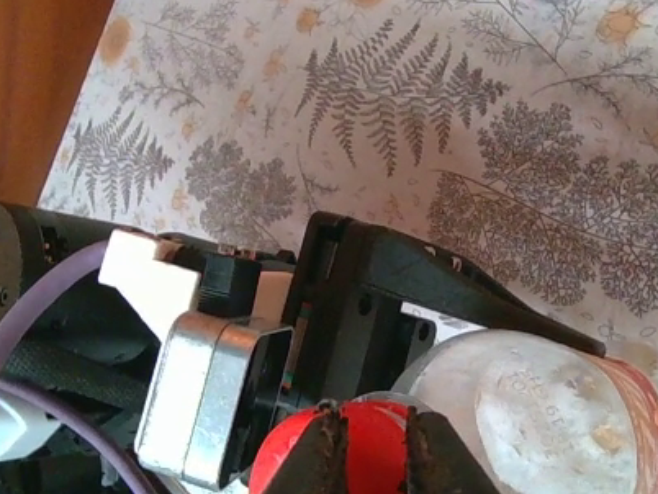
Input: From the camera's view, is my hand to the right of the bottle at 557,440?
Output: no
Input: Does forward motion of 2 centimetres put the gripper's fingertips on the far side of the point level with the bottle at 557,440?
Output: no
